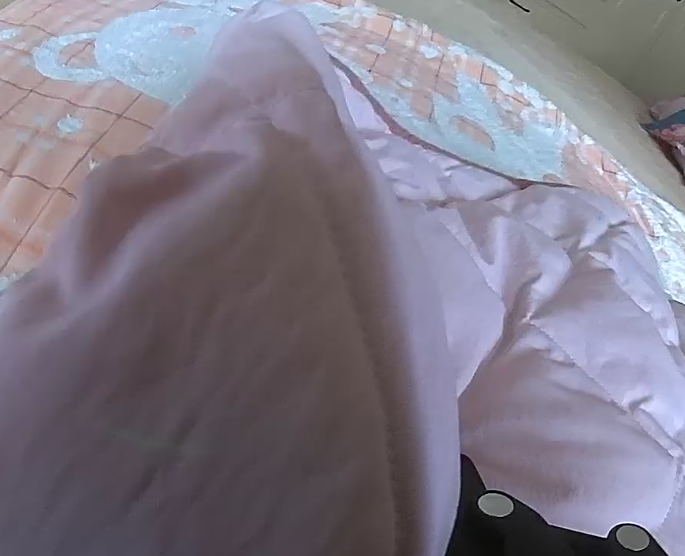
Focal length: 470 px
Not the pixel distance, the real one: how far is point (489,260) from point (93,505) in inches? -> 5.8 inches
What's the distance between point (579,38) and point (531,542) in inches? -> 111.9 inches
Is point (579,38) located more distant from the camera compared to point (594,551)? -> yes
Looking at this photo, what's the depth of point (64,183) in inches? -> 8.8 inches
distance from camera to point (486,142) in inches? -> 19.0 inches
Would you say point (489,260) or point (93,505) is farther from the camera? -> point (489,260)
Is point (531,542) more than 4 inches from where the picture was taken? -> no
